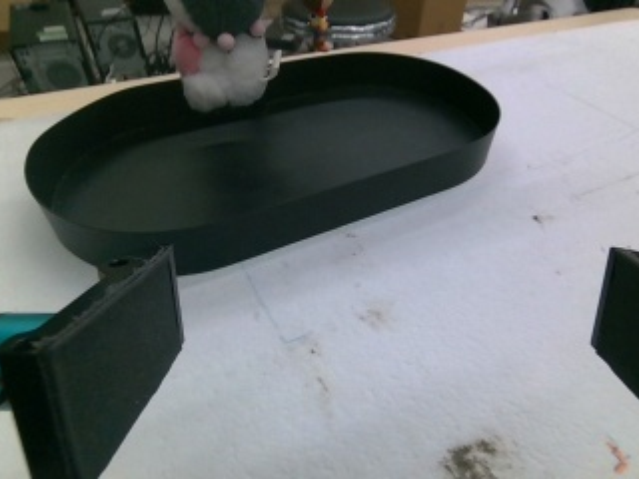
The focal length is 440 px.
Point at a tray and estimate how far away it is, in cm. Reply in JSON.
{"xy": [250, 240], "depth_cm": 21.7}
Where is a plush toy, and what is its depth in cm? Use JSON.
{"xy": [220, 60], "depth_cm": 25.6}
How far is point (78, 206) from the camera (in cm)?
24.5
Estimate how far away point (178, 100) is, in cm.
30.5
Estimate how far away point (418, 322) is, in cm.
20.2
